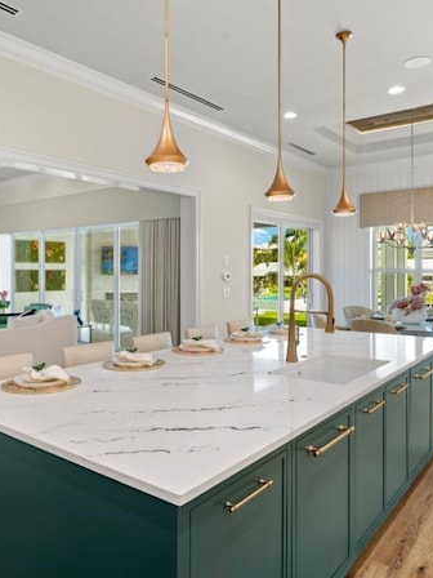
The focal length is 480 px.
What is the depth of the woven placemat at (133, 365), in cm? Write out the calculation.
Edges: (102, 366), (163, 364)
Real size: about 30.8 cm
Size in pixels = sqrt((163 - 102)^2 + (366 - 364)^2) = 61 px
Distance from the camera = focal length * real size / size in pixels = 480 * 30.8 / 61 = 242.4 cm
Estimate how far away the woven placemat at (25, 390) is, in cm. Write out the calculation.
Edges: (0, 387), (78, 384)
Real size: about 32.8 cm
Size in pixels = sqrt((78 - 0)^2 + (387 - 384)^2) = 78 px
Distance from the camera = focal length * real size / size in pixels = 480 * 32.8 / 78 = 201.8 cm
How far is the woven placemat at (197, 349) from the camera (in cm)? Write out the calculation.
Edges: (173, 348), (221, 349)
Real size: about 28.2 cm
Size in pixels = sqrt((221 - 173)^2 + (349 - 348)^2) = 48 px
Distance from the camera = focal length * real size / size in pixels = 480 * 28.2 / 48 = 282.0 cm
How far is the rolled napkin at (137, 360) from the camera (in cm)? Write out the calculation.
Edges: (112, 358), (156, 361)
Real size: about 22.3 cm
Size in pixels = sqrt((156 - 112)^2 + (361 - 358)^2) = 44 px
Distance from the camera = focal length * real size / size in pixels = 480 * 22.3 / 44 = 243.3 cm
